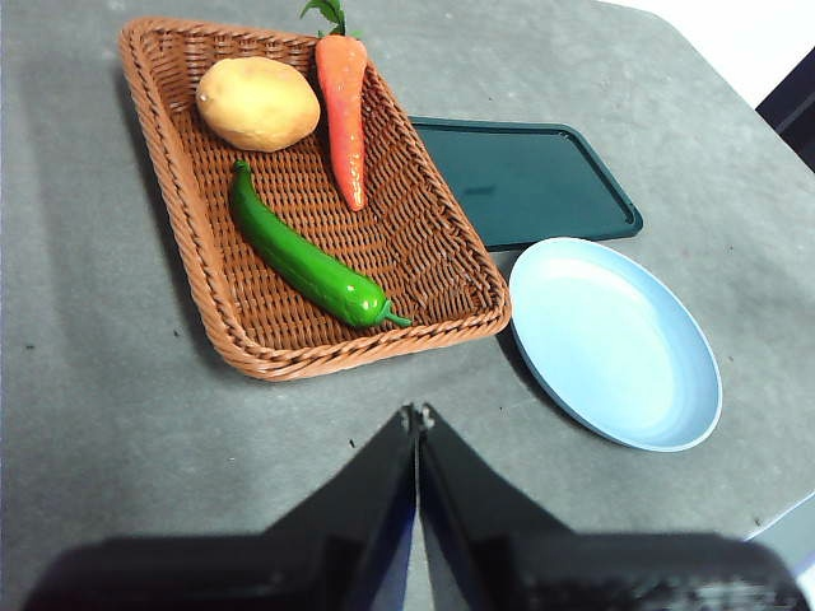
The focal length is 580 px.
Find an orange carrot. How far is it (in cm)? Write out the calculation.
Position in the image: (344, 113)
Opposite edges: (340, 36), (356, 211)
Apparent size = √((356 - 340)² + (211 - 36)²) = 176 px
Actual size ≈ 13.9 cm
Distance = focal length · actual size / apparent size = 580 · 13.9 / 176 = 45.8 cm
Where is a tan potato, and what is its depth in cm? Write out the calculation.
Position in the image: (259, 103)
Opposite edges: (195, 97), (320, 110)
Apparent size = √((320 - 195)² + (110 - 97)²) = 126 px
Actual size ≈ 8.5 cm
Distance = focal length · actual size / apparent size = 580 · 8.5 / 126 = 39.1 cm
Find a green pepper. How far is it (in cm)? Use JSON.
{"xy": [303, 261], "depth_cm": 35.7}
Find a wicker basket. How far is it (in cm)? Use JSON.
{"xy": [201, 276], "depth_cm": 30.8}
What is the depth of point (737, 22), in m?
1.104
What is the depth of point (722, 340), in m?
0.557
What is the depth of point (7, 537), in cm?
25.4
